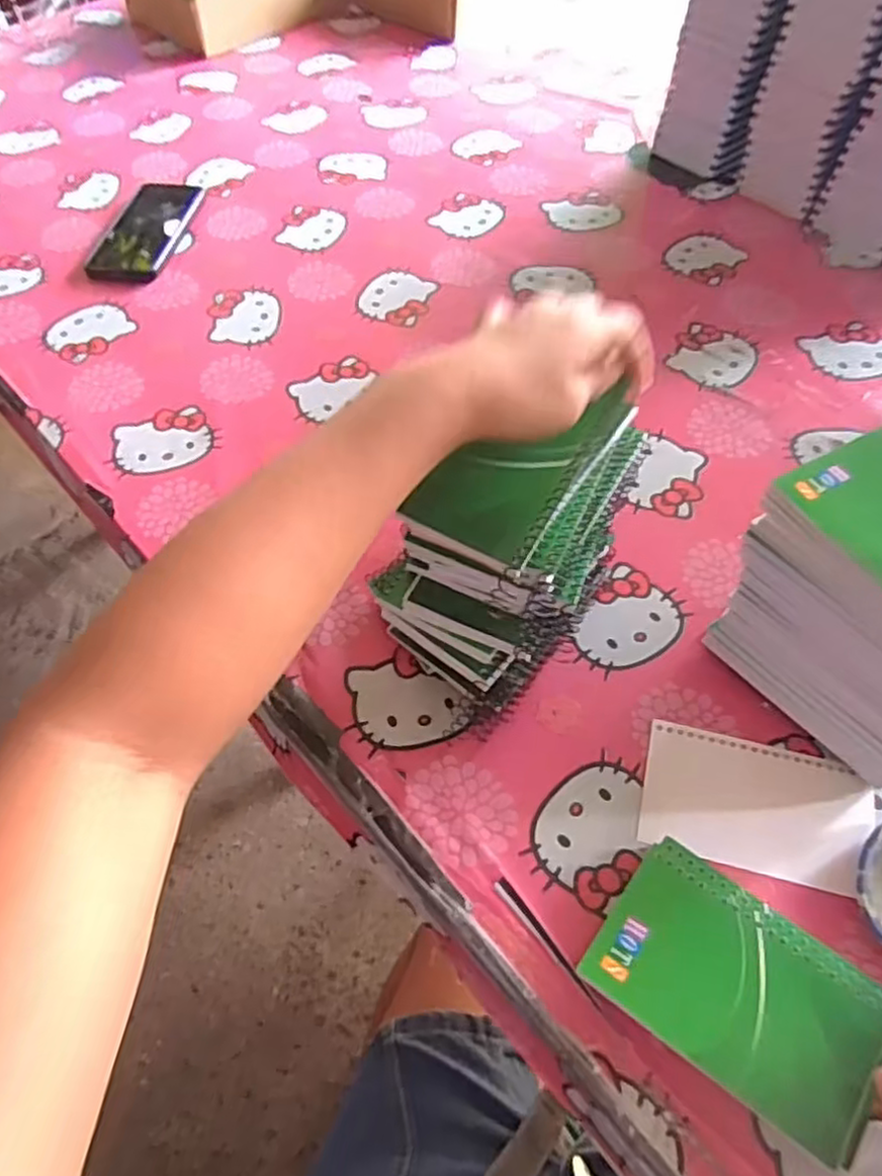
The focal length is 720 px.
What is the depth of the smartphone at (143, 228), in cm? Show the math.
Opposite edges: (182, 184), (110, 284)
Physical size parallel to the image plane ≈ 13.2 cm
Size in the image = √((182 - 110)² + (284 - 184)²) = 123 px
Depth = focal length × physical size / size in the image = 720 × 13.2 / 123 = 77.3 cm
